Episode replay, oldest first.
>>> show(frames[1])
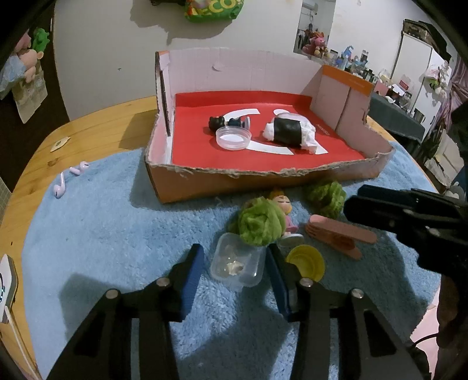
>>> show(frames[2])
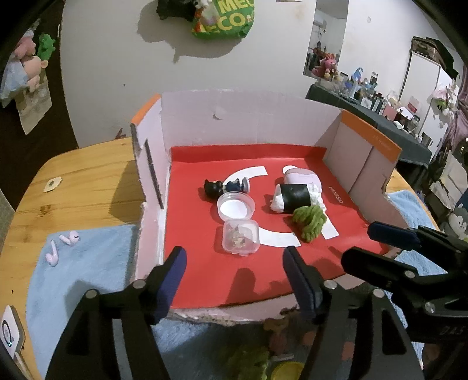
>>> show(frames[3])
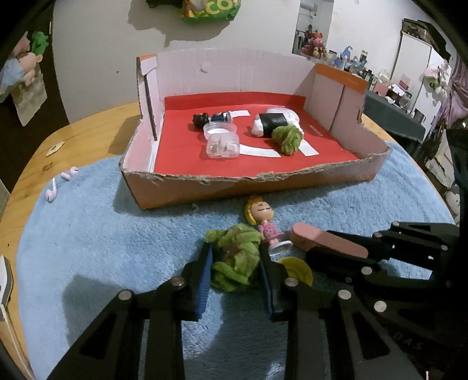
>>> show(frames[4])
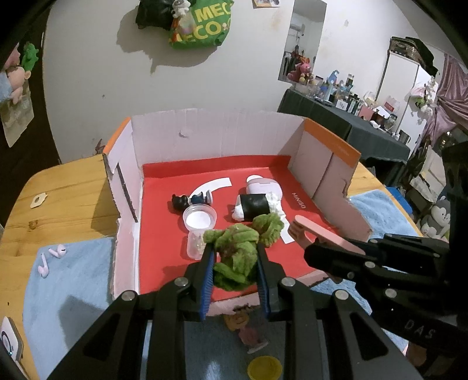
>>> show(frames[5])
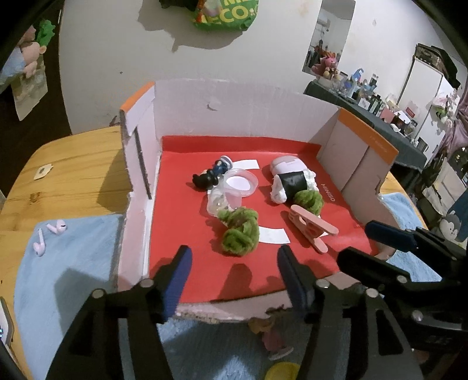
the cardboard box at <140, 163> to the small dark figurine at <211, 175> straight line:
3.1 in
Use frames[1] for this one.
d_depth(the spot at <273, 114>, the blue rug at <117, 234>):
5.8 in
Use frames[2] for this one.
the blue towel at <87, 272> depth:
5.1 in
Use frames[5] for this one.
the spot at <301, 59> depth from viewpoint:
35.0 in
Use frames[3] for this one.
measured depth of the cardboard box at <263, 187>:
5.4 in
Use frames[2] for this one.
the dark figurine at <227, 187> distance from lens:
8.2 in
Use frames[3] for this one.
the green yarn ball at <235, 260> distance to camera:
3.9 in
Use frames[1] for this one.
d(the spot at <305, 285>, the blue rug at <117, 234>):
5.6 in
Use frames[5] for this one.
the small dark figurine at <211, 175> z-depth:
7.8 in
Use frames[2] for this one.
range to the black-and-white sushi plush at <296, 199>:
7.6 in
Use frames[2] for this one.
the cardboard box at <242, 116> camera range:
8.9 in
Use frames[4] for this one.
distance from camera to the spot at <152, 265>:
6.7 in
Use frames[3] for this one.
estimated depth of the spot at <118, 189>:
6.1 in
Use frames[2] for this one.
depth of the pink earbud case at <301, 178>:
8.6 in
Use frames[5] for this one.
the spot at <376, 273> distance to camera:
3.0 in
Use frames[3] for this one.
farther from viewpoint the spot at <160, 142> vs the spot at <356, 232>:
The spot at <160, 142>
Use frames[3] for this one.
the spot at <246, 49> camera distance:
8.2 in
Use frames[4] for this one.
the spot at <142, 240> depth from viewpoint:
7.5 in
